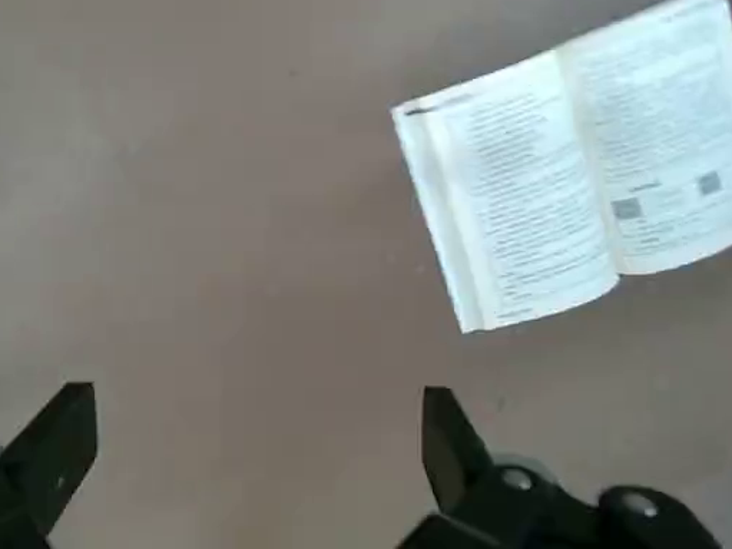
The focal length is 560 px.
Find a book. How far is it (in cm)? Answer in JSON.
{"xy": [583, 165], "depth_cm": 52.6}
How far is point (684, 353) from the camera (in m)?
0.590
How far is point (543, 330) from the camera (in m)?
0.572
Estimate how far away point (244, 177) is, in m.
0.516
